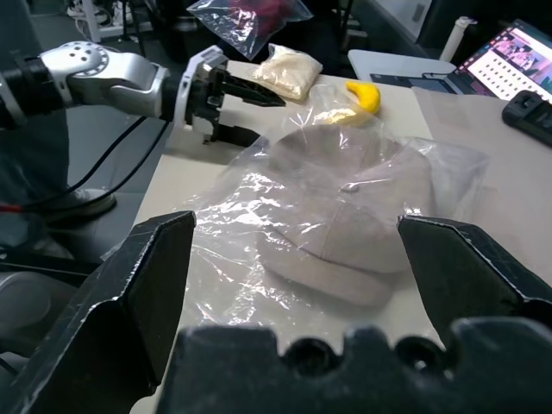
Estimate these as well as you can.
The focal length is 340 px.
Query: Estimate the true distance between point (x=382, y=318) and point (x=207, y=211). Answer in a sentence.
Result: Measured point to point, point (x=382, y=318) and point (x=207, y=211) are 19.3 cm apart.
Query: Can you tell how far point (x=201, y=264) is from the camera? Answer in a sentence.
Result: The estimated depth of point (x=201, y=264) from the camera is 30.1 cm.
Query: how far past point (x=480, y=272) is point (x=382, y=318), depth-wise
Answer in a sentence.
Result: The depth offset of point (x=382, y=318) relative to point (x=480, y=272) is 21.1 cm.
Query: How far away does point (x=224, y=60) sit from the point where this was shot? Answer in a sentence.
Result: Along the camera's viewing axis, point (x=224, y=60) is 40.3 cm out.
